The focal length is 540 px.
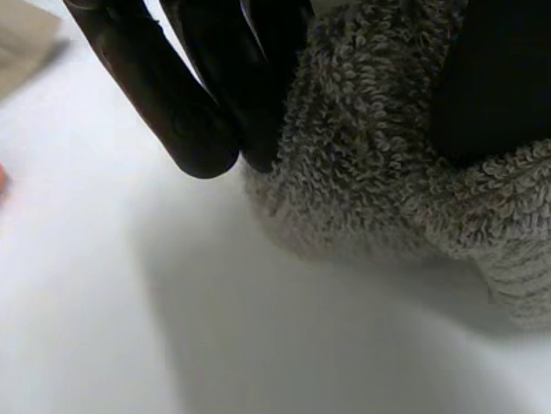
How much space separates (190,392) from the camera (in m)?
0.164

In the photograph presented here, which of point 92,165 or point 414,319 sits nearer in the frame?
point 414,319

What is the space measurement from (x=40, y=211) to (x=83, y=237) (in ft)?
0.099

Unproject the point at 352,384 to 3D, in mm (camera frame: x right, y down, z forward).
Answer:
(22, 49, 151)

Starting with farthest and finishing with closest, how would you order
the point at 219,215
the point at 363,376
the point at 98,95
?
the point at 98,95
the point at 219,215
the point at 363,376

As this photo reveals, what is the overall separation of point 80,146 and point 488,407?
0.201 meters

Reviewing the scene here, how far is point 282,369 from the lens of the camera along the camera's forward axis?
0.525 feet

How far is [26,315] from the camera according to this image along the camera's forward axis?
0.650 feet

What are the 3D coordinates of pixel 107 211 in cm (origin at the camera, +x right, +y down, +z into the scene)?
(-6.5, 0.1, 22.1)

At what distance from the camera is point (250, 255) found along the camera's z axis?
189 millimetres

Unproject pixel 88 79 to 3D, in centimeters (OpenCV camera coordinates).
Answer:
(-9.6, -6.7, 28.8)

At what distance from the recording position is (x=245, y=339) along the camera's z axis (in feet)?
0.555

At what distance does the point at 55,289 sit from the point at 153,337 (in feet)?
0.154

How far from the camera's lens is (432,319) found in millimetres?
156

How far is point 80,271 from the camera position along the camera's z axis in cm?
20.4

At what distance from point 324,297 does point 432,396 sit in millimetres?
44

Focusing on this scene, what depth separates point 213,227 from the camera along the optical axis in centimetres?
20.1

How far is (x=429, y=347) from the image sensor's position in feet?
0.498

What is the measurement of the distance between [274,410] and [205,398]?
0.021 metres

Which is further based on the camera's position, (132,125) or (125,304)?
(132,125)

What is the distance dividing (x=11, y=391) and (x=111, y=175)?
0.293 feet

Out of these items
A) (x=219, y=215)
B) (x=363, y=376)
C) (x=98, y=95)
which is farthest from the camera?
(x=98, y=95)

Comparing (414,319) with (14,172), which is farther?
(14,172)
